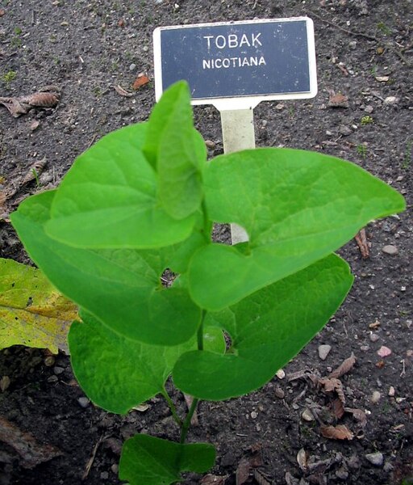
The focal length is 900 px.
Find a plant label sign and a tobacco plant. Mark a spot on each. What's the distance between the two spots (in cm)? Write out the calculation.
Plant label sign: pixel (239, 61), depth ≈ 71.0 cm
Tobacco plant: pixel (211, 282), depth ≈ 47.3 cm
Offset in the image plane ≈ 16.5 cm
Depth offset = 71.0 − 47.3 = 23.7 cm
Distance = √(offset in the image plane² + depth offset²) = √(16.5² + 23.7²) = 28.9 cm
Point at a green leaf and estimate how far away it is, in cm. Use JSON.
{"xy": [281, 217], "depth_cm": 50.3}
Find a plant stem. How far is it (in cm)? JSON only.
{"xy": [188, 420], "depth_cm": 61.0}
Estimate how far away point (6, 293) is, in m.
0.72
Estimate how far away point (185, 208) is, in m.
0.46
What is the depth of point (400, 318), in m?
0.79
